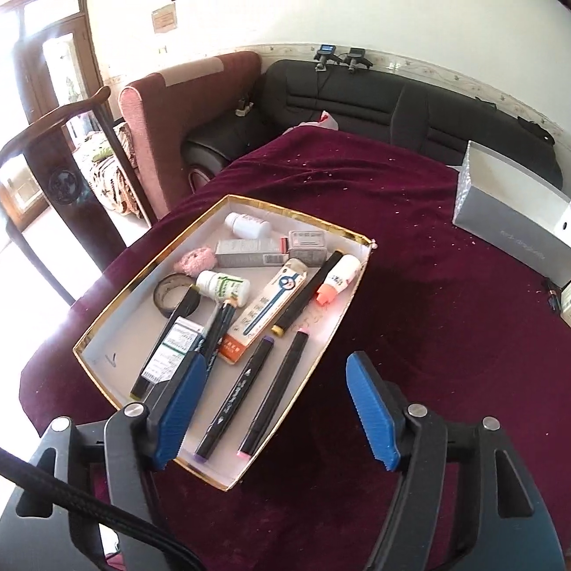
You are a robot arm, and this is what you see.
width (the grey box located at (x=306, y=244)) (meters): 0.046
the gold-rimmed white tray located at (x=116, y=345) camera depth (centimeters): 28.6
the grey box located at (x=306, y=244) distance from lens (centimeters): 32.5
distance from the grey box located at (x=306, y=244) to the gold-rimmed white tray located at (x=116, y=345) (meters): 0.265
